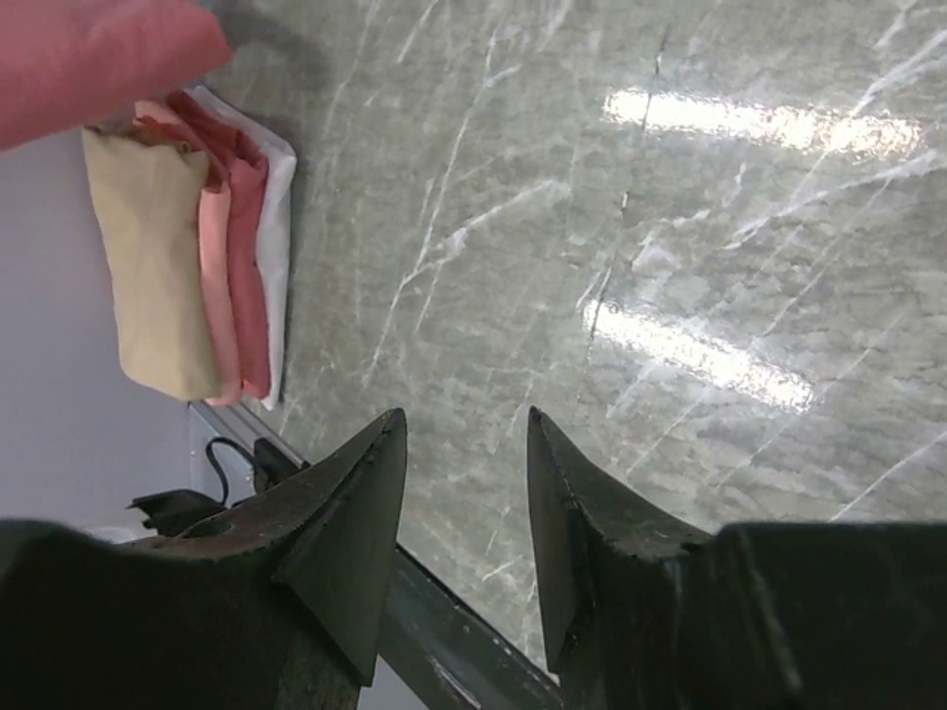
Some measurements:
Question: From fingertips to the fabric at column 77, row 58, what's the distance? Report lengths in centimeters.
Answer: 39.4 centimeters

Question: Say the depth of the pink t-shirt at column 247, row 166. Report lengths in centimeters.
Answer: 46.5 centimeters

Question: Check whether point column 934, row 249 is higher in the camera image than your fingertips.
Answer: yes

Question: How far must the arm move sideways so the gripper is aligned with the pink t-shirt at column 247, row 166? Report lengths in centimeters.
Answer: 18.8 centimeters to the left

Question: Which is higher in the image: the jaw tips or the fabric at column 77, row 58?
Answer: the fabric at column 77, row 58

